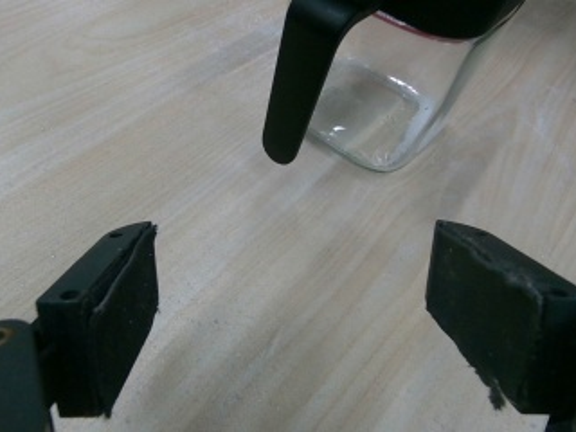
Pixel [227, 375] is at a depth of 119 mm.
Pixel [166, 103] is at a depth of 183 mm.
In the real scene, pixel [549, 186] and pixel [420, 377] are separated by 121 mm, point to point.
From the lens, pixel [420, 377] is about 129 mm away.
